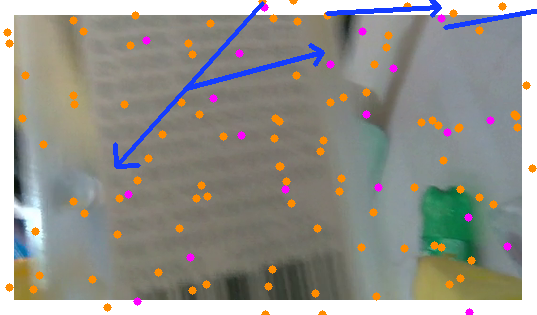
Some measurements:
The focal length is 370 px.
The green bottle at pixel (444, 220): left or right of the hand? right
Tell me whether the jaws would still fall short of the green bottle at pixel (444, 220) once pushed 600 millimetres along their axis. nope
